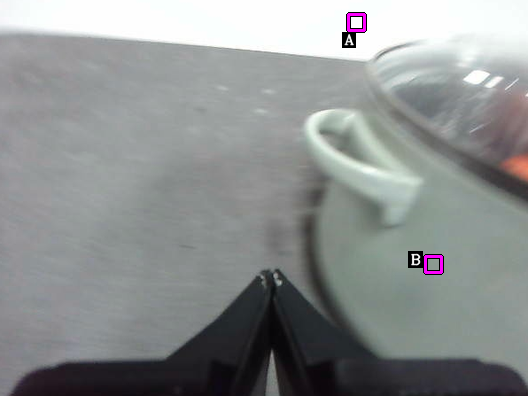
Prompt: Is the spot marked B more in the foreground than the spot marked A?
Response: Yes.

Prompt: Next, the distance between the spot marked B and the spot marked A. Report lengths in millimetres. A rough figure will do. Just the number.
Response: 700

